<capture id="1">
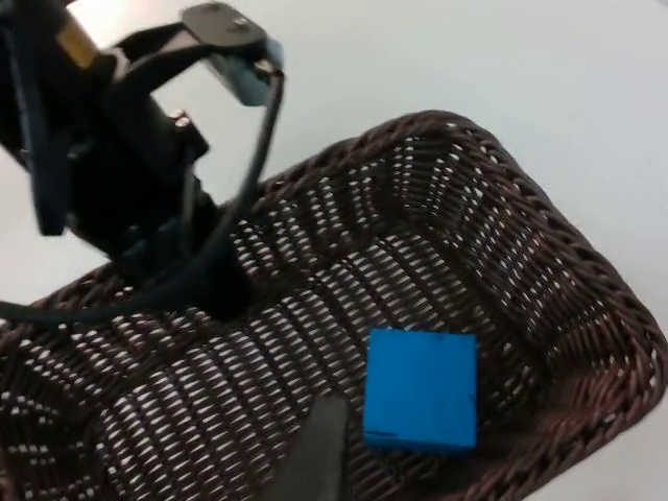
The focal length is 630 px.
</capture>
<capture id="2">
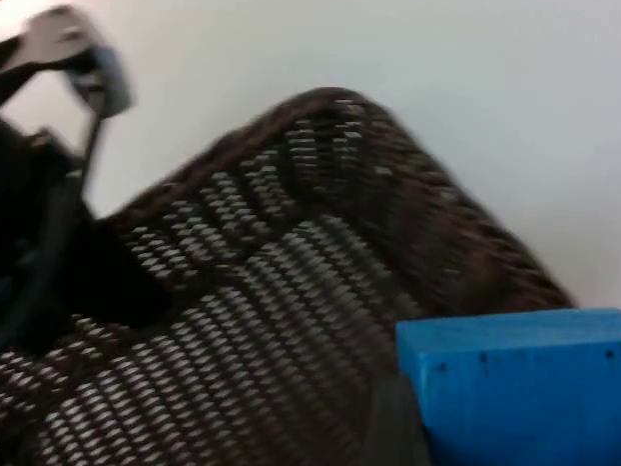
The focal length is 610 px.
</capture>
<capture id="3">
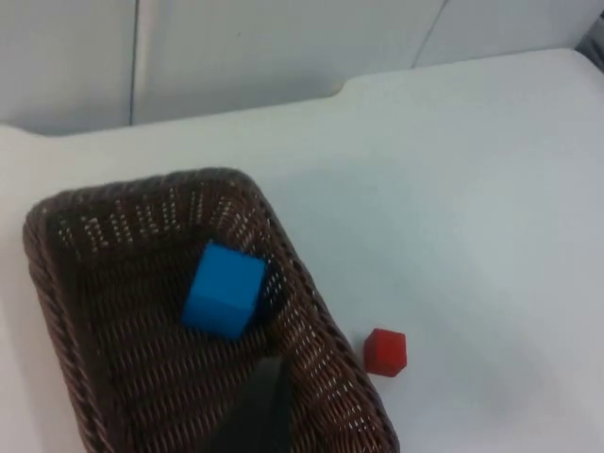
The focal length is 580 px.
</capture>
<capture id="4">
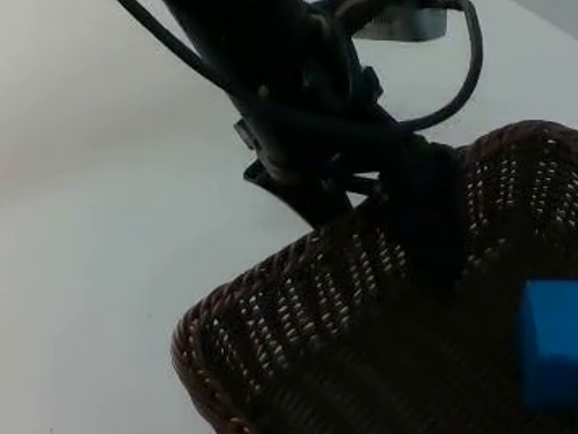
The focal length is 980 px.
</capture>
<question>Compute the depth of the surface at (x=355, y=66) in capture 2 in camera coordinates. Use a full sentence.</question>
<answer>The distance from the camera to the surface at (x=355, y=66) in capture 2 is 51.7 centimetres.</answer>
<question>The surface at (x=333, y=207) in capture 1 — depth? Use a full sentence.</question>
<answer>The camera depth at the surface at (x=333, y=207) in capture 1 is 39.4 centimetres.</answer>
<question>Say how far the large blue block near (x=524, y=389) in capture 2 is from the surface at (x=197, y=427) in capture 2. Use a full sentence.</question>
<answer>In the real scene, the large blue block near (x=524, y=389) in capture 2 and the surface at (x=197, y=427) in capture 2 are separated by 31.7 centimetres, point to point.</answer>
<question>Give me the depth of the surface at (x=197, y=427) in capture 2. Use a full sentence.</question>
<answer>Along the camera's viewing axis, the surface at (x=197, y=427) in capture 2 is 37.9 centimetres out.</answer>
